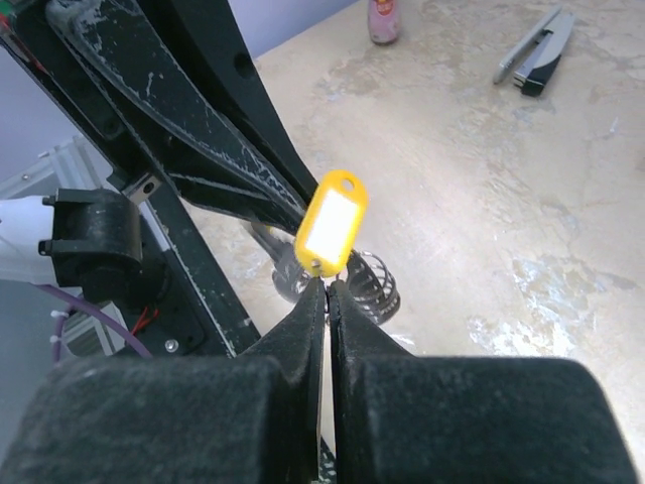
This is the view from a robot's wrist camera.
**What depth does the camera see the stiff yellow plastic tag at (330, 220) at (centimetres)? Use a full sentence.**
The stiff yellow plastic tag at (330, 220) is at a depth of 15.2 centimetres.

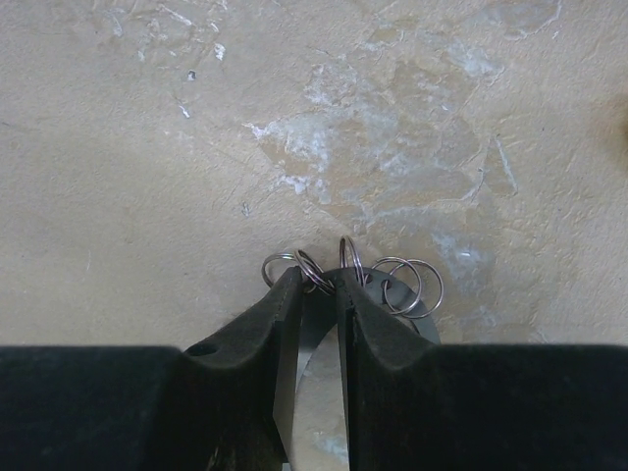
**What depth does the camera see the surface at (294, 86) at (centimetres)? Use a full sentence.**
The surface at (294, 86) is at a depth of 14.3 centimetres.

